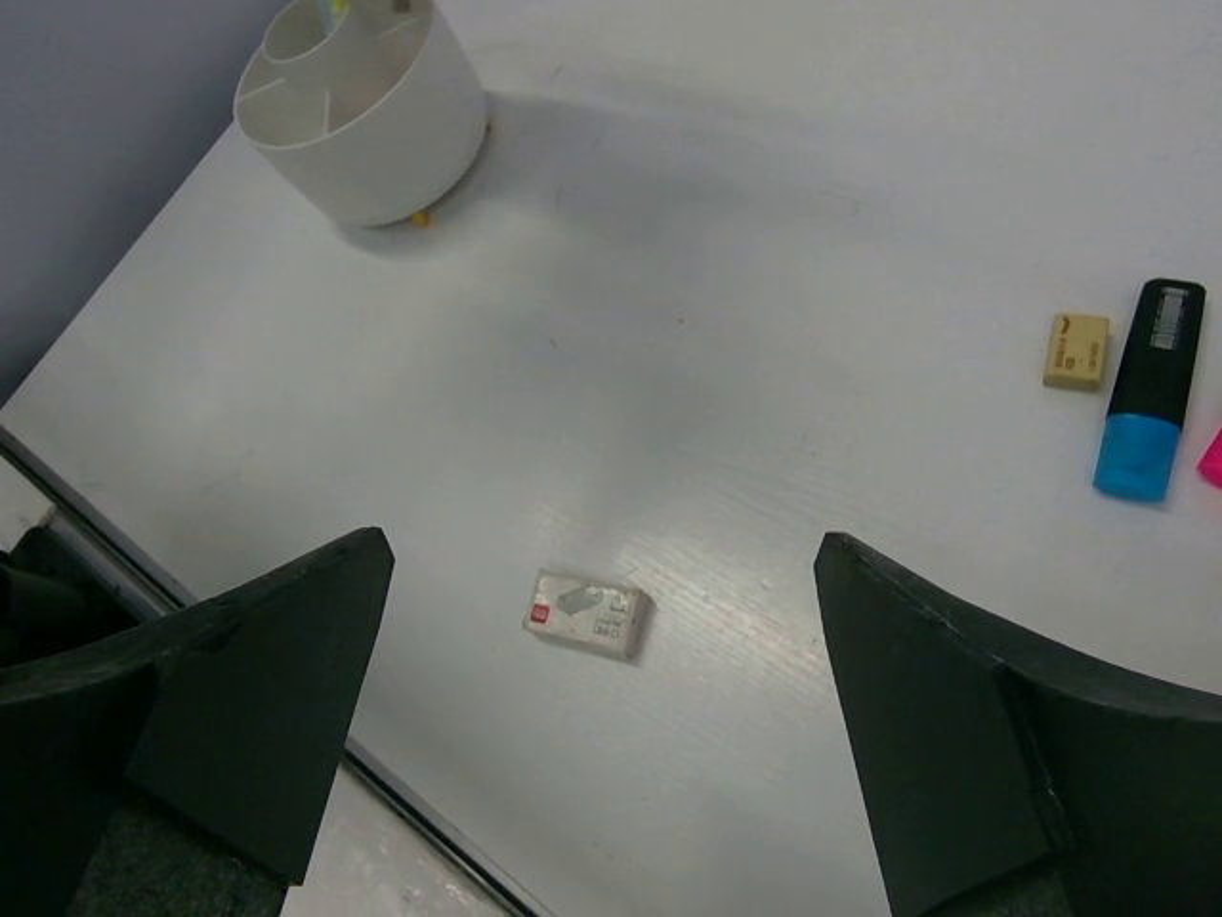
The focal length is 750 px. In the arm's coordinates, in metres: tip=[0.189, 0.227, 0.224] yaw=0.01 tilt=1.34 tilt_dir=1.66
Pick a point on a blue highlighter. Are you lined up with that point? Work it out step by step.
Blue highlighter: at (1152, 390)
Where the gripper would land, going straight down: (783, 695)
Gap right in the picture ≈ 0.167 m
Gap up in the picture ≈ 0.112 m
Picture right, in the arm's axes = (cos(yaw), sin(yaw)) = (cos(0.01), sin(0.01)) = (1.000, 0.010)
Picture up, in the arm's axes = (-sin(yaw), cos(yaw)) = (-0.010, 1.000)
Move = gap right * picture right + gap up * picture up = 0.167 * (1.000, 0.010) + 0.112 * (-0.010, 1.000) = (0.166, 0.114) m
New position = tip + move = (0.189, 0.227) + (0.166, 0.114) = (0.355, 0.341) m
Length of the move = sqrt(0.166^2 + 0.114^2) = 0.201 m
Lined up (within 0.02 m)? 0.201 >= 0.02, so no
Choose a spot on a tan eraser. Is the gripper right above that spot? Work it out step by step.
Tan eraser: at (1079, 335)
Where the gripper would land, going straight down: (783, 695)
Gap right in the picture ≈ 0.148 m
Gap up in the picture ≈ 0.147 m
Picture right, in the arm's axes = (cos(yaw), sin(yaw)) = (cos(0.01), sin(0.01)) = (1.000, 0.010)
Picture up, in the arm's axes = (-sin(yaw), cos(yaw)) = (-0.010, 1.000)
Move = gap right * picture right + gap up * picture up = 0.148 * (1.000, 0.010) + 0.147 * (-0.010, 1.000) = (0.147, 0.148) m
New position = tip + move = (0.189, 0.227) + (0.147, 0.148) = (0.336, 0.375) m
Length of the move = sqrt(0.147^2 + 0.148^2) = 0.209 m
Lined up (within 0.02 m)? 0.209 >= 0.02, so no
